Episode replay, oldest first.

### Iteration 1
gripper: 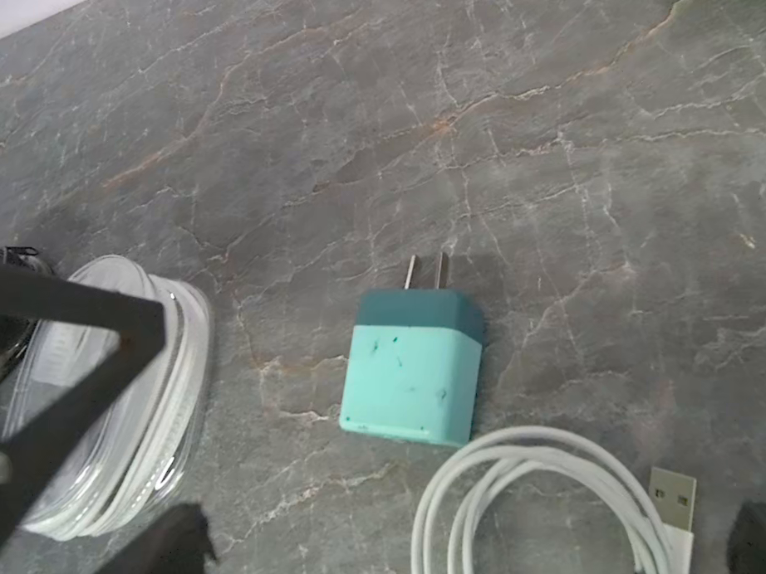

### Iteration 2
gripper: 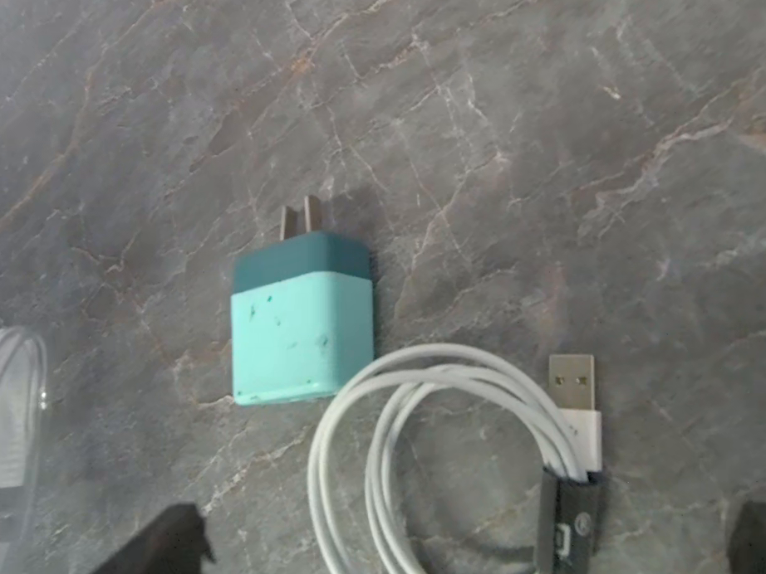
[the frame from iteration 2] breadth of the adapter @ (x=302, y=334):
4.6cm
